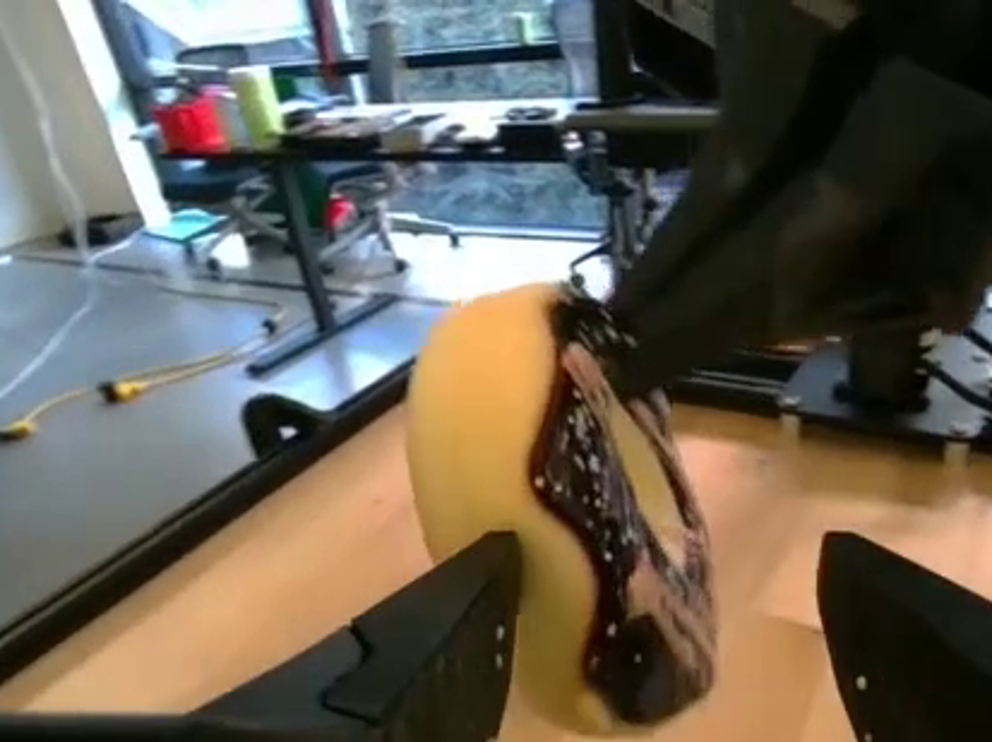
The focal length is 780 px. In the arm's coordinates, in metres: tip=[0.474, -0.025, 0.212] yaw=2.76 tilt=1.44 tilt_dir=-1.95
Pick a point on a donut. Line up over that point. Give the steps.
Donut: at (556, 515)
Going straight down, the gripper lands: below the picture
Gap right in the picture ≈ -0.014 m
Gap up in the picture ≈ 0.011 m
Picture right, in the arm's axes = (cos(yaw), sin(yaw)) = (cos(2.76), sin(2.76)) = (-0.928, 0.372)
Picture up, in the arm's axes = (-sin(yaw), cos(yaw)) = (-0.372, -0.928)
Move = gap right × picture right + gap up × picture up = -0.014 × (-0.928, 0.372) + 0.011 × (-0.372, -0.928) = (0.009, -0.015) m
New position = tip + move = (0.474, -0.025) + (0.009, -0.015) = (0.483, -0.040) m
Length of the move = √(0.009² + (-0.015)²) = 0.017 m
Lined up before the move (within 0.02 m)? 0.017 < 0.02, so yes
